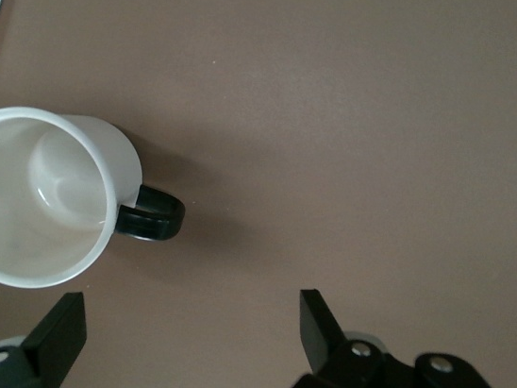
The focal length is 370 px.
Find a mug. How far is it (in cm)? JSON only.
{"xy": [27, 194], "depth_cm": 26.5}
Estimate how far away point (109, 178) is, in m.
0.19
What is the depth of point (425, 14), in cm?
25.1
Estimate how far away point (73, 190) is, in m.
0.27
